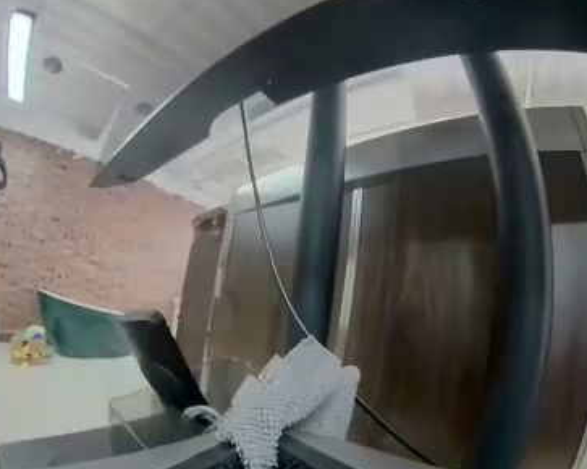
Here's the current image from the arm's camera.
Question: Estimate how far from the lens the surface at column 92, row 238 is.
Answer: approximately 2.758 metres

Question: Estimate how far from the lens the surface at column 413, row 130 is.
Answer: approximately 0.428 metres

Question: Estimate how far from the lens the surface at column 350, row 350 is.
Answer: approximately 0.350 metres

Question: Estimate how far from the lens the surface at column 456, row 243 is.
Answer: approximately 0.323 metres

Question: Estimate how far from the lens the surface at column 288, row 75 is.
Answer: approximately 0.253 metres

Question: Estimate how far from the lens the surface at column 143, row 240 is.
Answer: approximately 3.361 metres

